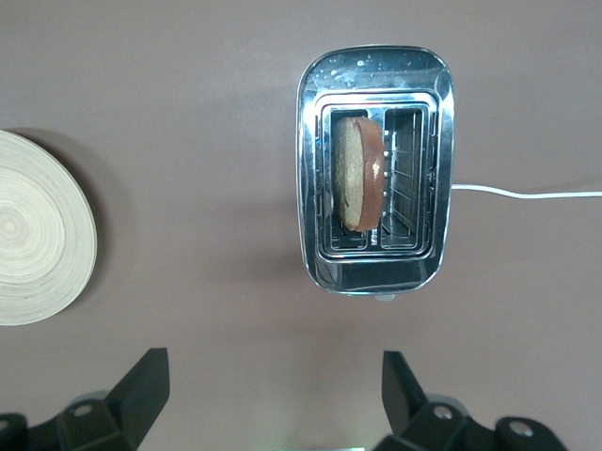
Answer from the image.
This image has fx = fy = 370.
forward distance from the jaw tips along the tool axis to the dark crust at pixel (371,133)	158 mm.
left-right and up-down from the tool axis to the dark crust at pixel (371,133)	Right 69 mm / up 121 mm.
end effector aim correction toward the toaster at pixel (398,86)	Right 101 mm / up 169 mm.
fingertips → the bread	208 mm.
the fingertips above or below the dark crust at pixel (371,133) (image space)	Below.
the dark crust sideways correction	Right 69 mm.
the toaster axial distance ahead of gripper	194 mm.
